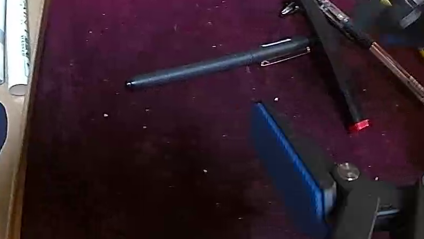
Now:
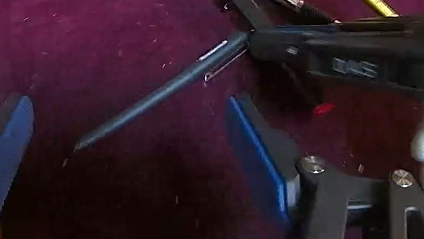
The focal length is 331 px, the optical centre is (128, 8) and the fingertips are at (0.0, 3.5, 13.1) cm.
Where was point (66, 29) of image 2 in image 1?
out of view
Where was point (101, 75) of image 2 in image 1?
[156, 44]
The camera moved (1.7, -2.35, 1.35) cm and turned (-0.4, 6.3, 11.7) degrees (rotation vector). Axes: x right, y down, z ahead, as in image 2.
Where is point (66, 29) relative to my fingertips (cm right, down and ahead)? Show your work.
In image 1: out of view, so can't triangulate
Estimated depth ≈ 25.0 cm
Right of the camera = (x - centre x) × depth / focal length = (66 - 128) × 25.0 / 331 = -4.7 cm
Down from the camera = (y - centre y) × depth / focal length = (29 - 8) × 25.0 / 331 = 1.6 cm
Offset = (right, down, depth) - fingertips = (-4.7, 1.6, 25.0) - (0.0, 3.5, 13.1) = (-4.7, -1.9, 11.9) cm
Would closing now pinch that exact spot? no
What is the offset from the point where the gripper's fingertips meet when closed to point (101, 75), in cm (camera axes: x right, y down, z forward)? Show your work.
In image 1: (156, 44)
Lens distortion: small
With the camera's turn undone = (156, 44) rotated by (0.4, -6.3, -11.7) degrees = (126, 39)
Shift in y = 39 - 75 = -36 px
Pixels from centre = 39 - 8 = 31 px
Depth = (focal length × move down - pixels from centre × move ahead) / shift = (331 × (-2.35) - 31 × 1.35) / (-36) = (-777.85 - 41.85) / (-36) = -819.7 / (-36) = 22.8 cm
Right of the camera = (x - centre x) × depth / focal length = (101 - 128) × 22.8 / 331 = -1.9 cm
Down from the camera = (y - centre y) × depth / focal length = (75 - 8) × 22.8 / 331 = 4.6 cm
Offset = (right, down, depth) - fingertips = (-1.9, 4.6, 22.8) - (0.0, 3.5, 13.1) = (-1.9, 1.1, 9.7) cm
Would closing now pinch that exact spot? no
